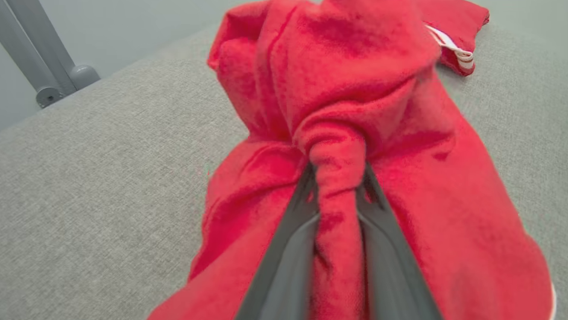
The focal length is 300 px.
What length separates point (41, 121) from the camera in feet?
0.89

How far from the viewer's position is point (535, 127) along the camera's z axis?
0.24 metres

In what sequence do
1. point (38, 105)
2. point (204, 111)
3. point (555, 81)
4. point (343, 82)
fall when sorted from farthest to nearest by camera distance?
point (38, 105)
point (555, 81)
point (204, 111)
point (343, 82)

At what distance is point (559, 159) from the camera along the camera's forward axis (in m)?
0.22

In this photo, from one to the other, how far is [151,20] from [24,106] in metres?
0.26

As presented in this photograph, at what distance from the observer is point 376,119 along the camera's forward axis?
0.270 feet

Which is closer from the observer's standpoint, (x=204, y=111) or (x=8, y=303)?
(x=8, y=303)

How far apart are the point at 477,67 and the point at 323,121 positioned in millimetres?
327

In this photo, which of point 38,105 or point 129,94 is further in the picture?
point 38,105

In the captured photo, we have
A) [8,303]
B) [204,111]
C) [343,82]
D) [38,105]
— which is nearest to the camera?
[343,82]

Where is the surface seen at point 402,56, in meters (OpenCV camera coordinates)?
(0.034, -0.030, 0.080)

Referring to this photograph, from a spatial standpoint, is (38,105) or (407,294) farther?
(38,105)

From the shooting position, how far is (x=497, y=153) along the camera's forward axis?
0.22 meters

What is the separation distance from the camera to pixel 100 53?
56.3 cm

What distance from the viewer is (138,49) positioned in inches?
24.10

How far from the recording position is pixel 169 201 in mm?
192

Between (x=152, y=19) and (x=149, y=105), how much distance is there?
1.441 ft

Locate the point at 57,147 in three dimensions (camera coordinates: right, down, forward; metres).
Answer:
(-0.169, -0.010, 0.236)

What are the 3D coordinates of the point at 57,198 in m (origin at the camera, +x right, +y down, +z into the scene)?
(-0.142, 0.024, 0.199)

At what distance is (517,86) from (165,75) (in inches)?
14.92

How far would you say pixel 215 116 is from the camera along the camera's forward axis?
24.6cm

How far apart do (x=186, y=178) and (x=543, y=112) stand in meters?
0.34

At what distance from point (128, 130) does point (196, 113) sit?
0.05m
